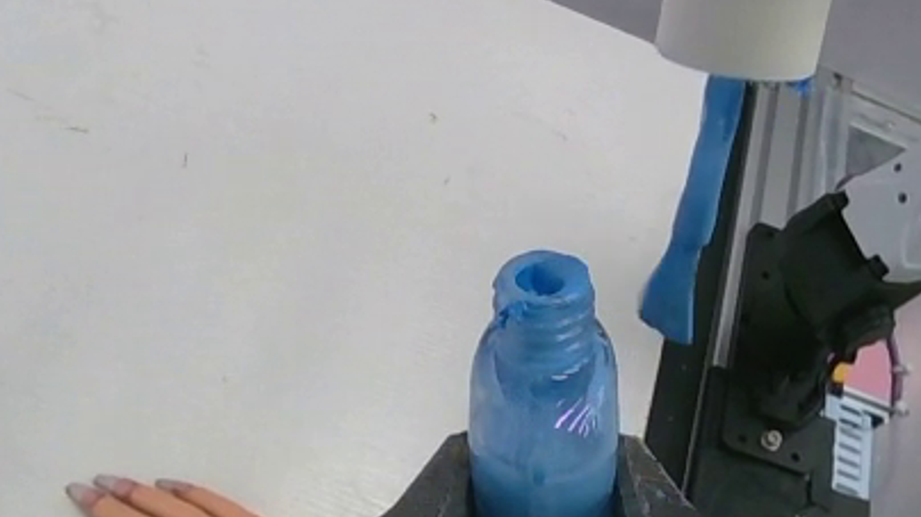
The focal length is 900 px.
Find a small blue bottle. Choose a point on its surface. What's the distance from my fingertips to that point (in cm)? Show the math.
Where the fingertips would meet: at (547, 453), depth ≈ 14.9 cm
Small blue bottle: at (543, 372), depth ≈ 10.7 cm
Forward = object depth - fingertip depth = 10.7 - 14.9 = -4.2 cm
Right of the fingertips ≈ 0.0 cm
Down from the fingertips ≈ -1.5 cm
Straight-line distance = √(forward² + right² + down²) = √((-4.2)² + 0.0² + (-1.5)²) = 4.5 cm
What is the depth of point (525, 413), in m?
0.109
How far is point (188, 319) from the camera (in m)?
0.537
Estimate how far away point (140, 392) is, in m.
0.509
